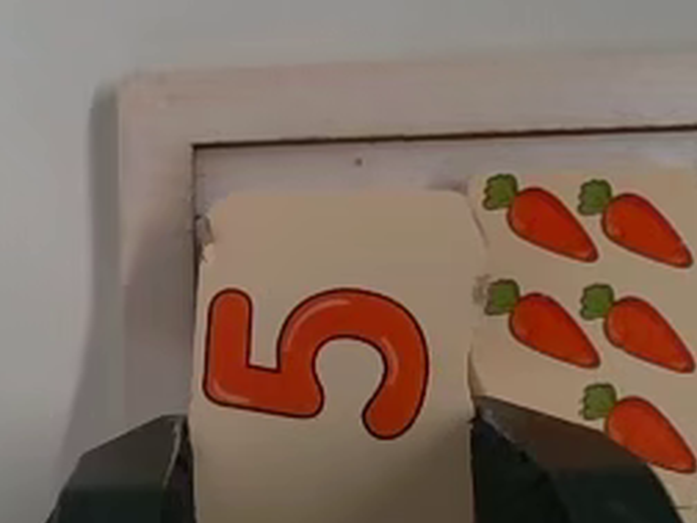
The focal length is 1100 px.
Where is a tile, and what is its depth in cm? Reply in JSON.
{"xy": [333, 300], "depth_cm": 9.9}
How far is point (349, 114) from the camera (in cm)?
11.8
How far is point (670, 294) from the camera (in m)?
0.114
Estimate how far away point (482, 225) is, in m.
0.114
